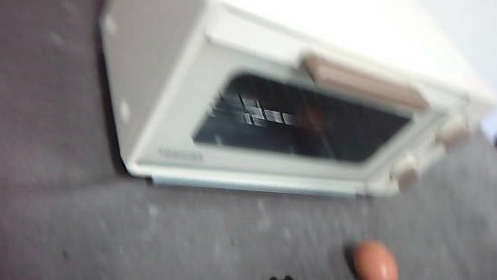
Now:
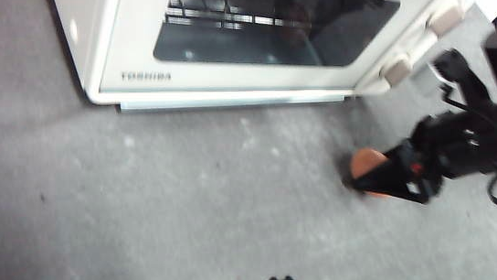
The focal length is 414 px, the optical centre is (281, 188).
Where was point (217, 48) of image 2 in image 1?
[247, 136]
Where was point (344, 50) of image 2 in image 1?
[358, 150]
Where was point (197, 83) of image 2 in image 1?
[223, 165]
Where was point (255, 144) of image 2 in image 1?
[269, 226]
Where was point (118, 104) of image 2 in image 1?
[149, 177]
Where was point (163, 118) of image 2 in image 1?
[186, 193]
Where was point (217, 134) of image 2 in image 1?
[234, 213]
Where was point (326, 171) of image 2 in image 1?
[334, 260]
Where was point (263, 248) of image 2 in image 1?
out of view
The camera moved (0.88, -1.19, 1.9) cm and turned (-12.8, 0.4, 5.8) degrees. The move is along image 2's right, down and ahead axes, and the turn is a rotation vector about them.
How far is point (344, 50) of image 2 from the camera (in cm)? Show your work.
Match in image 1: (358, 150)
Lens distortion: small
With the camera's turn undone = (358, 150) rotated by (12.8, -0.4, -5.8) degrees = (349, 45)
Parallax in x = 349 - 344 = 5 px, too small to triangulate
Estimated depth ≈ 42.4 cm
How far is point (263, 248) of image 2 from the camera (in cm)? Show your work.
Match in image 1: out of view, so can't triangulate
Estimated depth ≈ 37.2 cm
